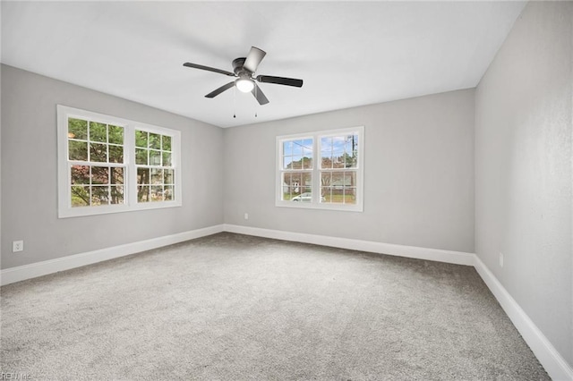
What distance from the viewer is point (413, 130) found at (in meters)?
3.91

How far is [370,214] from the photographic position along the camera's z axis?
14.1ft

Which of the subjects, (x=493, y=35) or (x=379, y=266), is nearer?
(x=493, y=35)

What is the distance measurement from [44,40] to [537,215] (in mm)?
4513

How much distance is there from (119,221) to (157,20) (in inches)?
124

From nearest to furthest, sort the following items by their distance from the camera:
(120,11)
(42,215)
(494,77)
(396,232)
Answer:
(120,11) < (494,77) < (42,215) < (396,232)

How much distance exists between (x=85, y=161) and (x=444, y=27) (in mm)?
4700

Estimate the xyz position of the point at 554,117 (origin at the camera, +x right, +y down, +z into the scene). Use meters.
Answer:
(1.69, -0.46, 1.55)

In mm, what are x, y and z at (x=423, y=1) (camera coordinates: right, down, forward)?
(1039, -1441, 1873)

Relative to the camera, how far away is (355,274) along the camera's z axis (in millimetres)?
3236

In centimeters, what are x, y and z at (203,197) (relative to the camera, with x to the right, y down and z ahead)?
(-186, 15, 552)

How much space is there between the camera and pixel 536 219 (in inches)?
68.7

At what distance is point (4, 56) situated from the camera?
2.70m

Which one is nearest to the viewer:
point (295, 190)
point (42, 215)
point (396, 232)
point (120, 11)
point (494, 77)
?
point (120, 11)

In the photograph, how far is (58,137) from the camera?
3.31 metres

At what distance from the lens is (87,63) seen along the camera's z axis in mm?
2861

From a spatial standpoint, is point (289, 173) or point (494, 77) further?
point (289, 173)

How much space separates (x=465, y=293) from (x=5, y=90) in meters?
5.66

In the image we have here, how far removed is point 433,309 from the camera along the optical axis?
232cm

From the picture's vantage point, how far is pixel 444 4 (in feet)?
6.27

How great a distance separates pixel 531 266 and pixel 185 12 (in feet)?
10.9

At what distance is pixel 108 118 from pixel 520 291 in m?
5.37

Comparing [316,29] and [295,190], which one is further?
[295,190]
